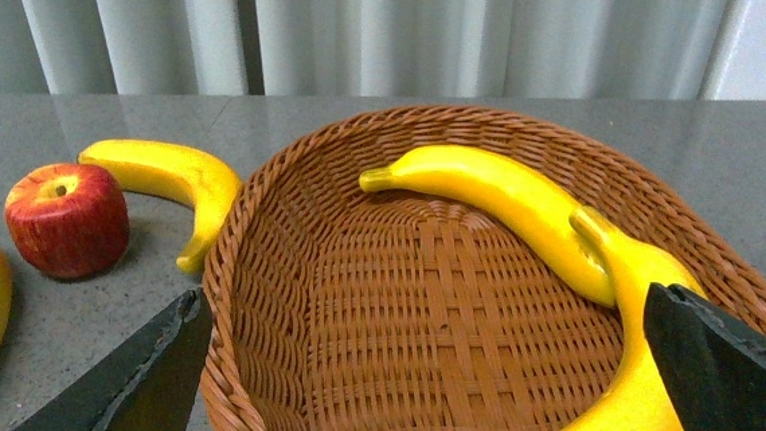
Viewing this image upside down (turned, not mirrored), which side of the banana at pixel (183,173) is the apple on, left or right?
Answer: right
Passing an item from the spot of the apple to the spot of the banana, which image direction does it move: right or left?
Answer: right
